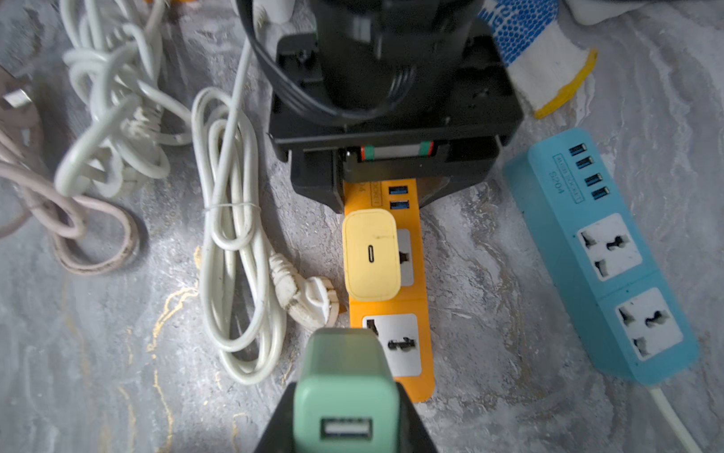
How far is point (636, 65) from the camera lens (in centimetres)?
27.0

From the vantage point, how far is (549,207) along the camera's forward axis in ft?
0.689

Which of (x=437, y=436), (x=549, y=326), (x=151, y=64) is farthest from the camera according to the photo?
(x=549, y=326)

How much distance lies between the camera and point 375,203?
0.190m

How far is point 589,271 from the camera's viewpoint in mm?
202

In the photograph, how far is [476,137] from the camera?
13.5cm

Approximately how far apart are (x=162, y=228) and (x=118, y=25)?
12.9 cm

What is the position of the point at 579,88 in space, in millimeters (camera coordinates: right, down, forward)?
(182, -107, 261)

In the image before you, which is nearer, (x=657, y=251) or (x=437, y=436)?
(x=437, y=436)

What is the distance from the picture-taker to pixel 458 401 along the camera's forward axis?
0.689 feet

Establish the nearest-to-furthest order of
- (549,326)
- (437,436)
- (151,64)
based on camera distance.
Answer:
1. (151,64)
2. (437,436)
3. (549,326)

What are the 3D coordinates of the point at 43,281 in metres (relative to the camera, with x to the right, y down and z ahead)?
(-0.219, 0.035, 0.195)

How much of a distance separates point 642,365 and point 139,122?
340mm

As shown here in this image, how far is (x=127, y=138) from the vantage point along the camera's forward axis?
155 millimetres

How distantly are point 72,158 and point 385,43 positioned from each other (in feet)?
0.507

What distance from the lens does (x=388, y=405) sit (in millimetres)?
72

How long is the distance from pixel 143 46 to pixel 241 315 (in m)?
0.170

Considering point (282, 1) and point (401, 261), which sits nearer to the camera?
point (401, 261)

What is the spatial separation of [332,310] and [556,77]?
0.822 feet

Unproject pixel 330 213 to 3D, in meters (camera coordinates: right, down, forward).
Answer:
(-0.024, -0.009, 0.221)

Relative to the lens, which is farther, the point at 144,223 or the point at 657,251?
the point at 657,251

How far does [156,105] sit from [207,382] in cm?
17.1

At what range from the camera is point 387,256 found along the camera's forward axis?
0.146m
